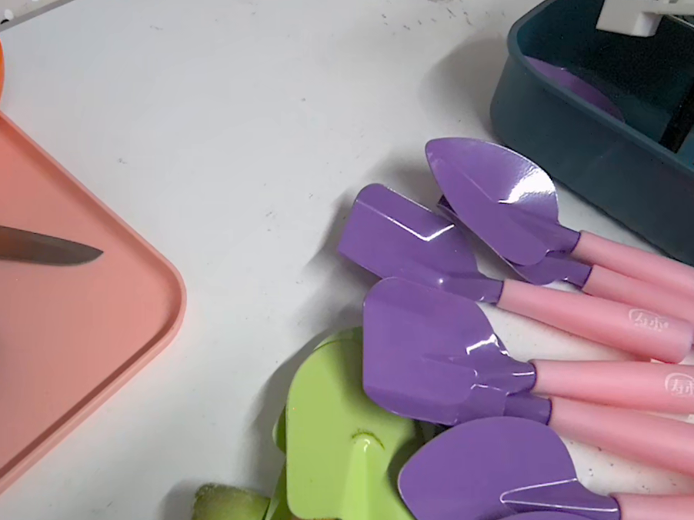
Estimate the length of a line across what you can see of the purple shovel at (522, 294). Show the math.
Physical span: about 19.9 cm
Opposite edges: (349, 216), (670, 362)
Span in the image = sqrt((670 - 349)^2 + (362 - 216)^2) = 353 px
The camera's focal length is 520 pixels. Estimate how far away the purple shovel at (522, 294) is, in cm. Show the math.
Distance = focal length * physical span / span in the image = 520 * 19.9 / 353 = 29.3 cm
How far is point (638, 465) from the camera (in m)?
0.273
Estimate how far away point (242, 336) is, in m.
0.288
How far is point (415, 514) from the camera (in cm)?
22.1
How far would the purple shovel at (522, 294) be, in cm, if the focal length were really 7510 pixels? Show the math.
Distance = focal length * physical span / span in the image = 7510 * 19.9 / 353 = 423.4 cm
